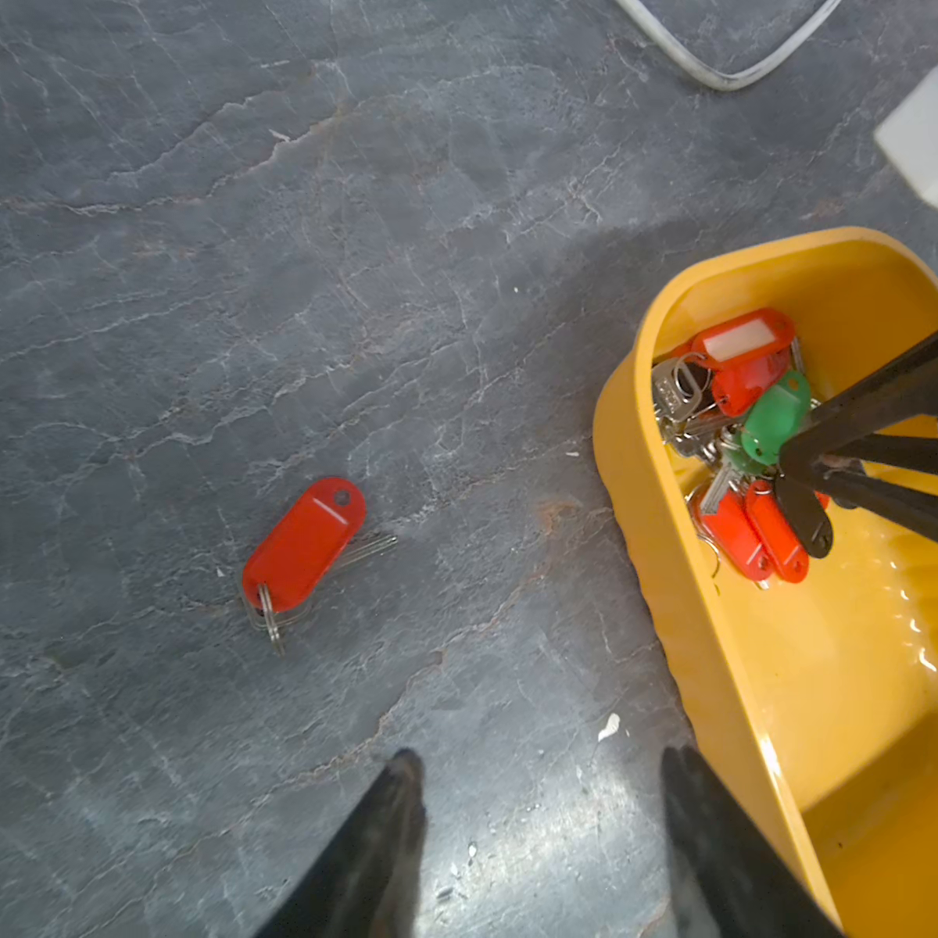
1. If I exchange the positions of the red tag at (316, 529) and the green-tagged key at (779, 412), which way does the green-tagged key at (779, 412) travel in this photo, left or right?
left
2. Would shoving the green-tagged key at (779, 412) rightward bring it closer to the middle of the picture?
no
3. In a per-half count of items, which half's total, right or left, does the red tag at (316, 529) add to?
left
